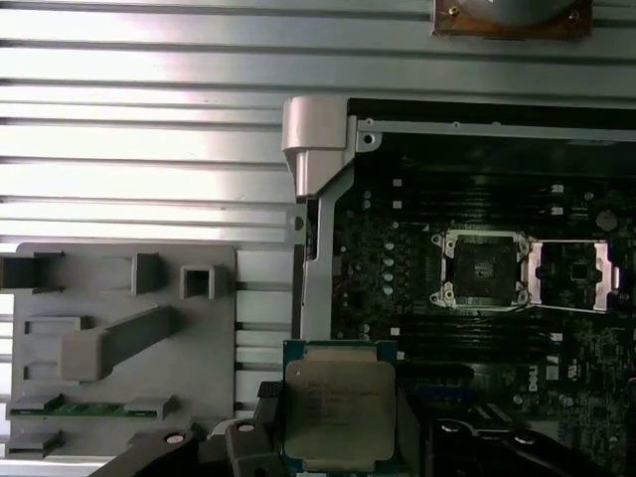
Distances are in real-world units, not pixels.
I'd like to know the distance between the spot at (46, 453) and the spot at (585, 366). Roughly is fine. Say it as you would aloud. Fifty-one centimetres.
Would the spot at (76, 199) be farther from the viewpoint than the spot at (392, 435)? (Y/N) Y.
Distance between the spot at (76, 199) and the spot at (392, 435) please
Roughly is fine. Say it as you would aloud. Thirty-eight centimetres.
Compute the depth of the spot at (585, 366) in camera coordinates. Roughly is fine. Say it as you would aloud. Thirty-seven centimetres.
